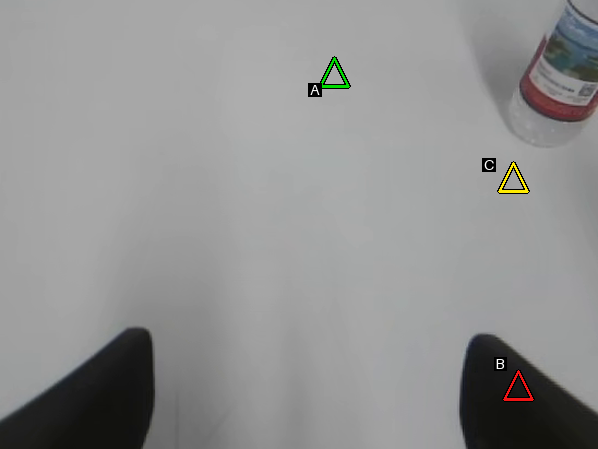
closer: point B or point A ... point B
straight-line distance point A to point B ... 433 millimetres
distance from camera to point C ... 425 millimetres
